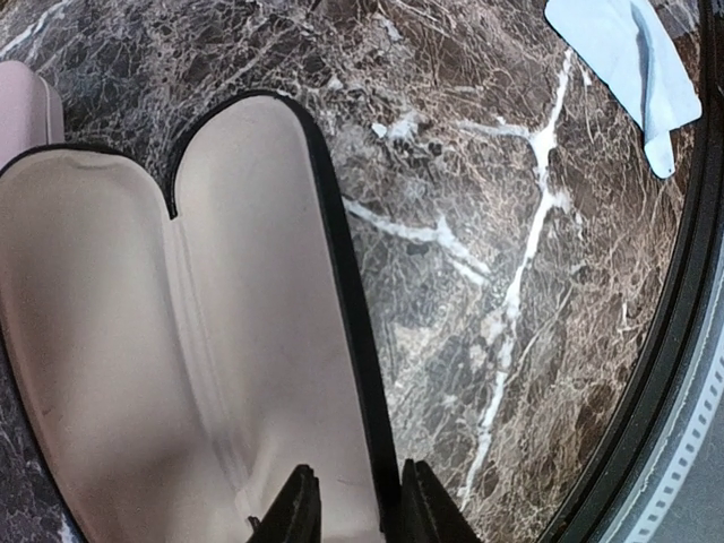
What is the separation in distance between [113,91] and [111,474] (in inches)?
5.21

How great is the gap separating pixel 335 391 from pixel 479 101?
12.8 cm

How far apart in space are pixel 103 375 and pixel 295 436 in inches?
2.23

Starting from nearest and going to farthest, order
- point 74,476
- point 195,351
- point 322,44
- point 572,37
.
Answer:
point 74,476, point 195,351, point 322,44, point 572,37

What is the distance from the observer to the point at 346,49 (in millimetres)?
136

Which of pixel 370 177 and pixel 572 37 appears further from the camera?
pixel 572 37

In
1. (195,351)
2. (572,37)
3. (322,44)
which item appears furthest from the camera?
(572,37)

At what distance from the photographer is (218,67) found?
0.126 metres

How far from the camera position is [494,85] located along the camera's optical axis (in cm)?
14.8

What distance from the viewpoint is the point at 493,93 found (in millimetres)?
148

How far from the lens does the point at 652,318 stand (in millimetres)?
168

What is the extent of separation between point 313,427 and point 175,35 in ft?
0.488

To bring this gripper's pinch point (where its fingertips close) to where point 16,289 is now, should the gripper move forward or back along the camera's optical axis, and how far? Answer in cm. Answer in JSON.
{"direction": "back", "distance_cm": 2.2}

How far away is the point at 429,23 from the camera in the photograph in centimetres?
14.3

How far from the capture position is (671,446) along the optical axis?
171 millimetres

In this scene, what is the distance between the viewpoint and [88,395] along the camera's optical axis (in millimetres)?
83

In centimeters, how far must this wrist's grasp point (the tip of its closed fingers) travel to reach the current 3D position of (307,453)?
1.7

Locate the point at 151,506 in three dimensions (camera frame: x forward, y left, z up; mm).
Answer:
(91, 60, -70)

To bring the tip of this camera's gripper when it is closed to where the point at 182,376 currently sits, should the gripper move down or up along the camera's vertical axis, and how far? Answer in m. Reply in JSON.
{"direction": "up", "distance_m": 0.022}

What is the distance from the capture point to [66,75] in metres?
0.113

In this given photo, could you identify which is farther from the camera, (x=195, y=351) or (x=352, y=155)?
(x=352, y=155)

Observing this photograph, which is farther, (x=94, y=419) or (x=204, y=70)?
(x=204, y=70)

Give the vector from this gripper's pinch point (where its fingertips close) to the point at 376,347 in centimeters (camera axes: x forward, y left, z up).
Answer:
(4.4, -0.6, 2.7)

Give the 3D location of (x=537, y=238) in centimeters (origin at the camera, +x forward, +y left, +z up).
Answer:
(15.1, -7.8, 1.5)

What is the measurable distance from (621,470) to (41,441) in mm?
261

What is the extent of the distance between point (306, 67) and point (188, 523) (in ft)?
0.547

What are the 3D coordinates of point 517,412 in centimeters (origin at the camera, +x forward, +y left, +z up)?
(15.0, -7.1, -6.0)
